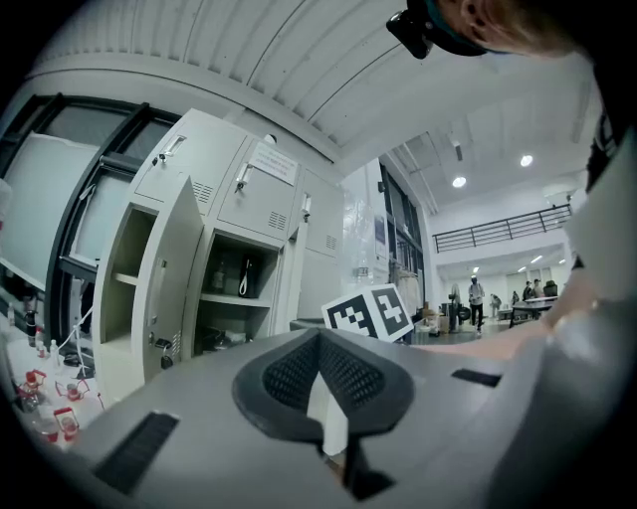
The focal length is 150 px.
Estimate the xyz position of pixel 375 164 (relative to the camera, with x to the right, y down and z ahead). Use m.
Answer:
(1.107, -1.717, 2.487)

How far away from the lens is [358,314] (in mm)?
151

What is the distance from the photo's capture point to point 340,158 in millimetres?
1539

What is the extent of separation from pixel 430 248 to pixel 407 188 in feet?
7.304

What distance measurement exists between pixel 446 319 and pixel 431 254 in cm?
228.0

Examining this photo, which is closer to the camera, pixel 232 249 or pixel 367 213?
pixel 232 249

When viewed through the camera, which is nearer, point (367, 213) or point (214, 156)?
point (214, 156)

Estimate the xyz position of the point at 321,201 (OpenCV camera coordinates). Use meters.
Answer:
(0.025, -0.276, 0.743)

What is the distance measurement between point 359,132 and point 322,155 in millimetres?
491

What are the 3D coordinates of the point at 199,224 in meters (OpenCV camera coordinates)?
(-0.325, -0.086, 0.351)

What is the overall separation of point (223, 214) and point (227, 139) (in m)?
0.338

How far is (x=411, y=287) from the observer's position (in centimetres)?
239.0

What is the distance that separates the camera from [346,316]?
6.23 inches

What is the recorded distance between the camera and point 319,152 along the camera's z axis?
1.516 metres

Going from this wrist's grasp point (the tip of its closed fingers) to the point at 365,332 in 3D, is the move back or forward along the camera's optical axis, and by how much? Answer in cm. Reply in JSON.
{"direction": "forward", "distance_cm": 3.0}

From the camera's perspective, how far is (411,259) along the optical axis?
3730mm

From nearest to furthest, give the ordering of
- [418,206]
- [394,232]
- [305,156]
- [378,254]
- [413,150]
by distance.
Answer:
[305,156] → [378,254] → [394,232] → [413,150] → [418,206]

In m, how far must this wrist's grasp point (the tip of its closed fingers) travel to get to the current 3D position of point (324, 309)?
0.070

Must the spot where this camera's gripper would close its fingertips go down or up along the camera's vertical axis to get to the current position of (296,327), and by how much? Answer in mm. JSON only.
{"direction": "down", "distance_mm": 68}

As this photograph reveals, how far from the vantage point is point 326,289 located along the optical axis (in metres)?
0.670

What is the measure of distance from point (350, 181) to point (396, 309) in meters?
1.972

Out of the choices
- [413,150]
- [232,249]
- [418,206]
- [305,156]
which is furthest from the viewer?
[418,206]

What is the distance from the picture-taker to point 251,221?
0.502 meters

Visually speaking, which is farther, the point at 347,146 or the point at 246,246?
the point at 347,146

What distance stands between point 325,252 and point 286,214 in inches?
9.89

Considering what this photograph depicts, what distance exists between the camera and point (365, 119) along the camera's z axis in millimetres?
1201

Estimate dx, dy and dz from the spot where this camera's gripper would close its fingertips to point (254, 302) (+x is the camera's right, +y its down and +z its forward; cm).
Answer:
(-21.6, 10.5, 35.7)
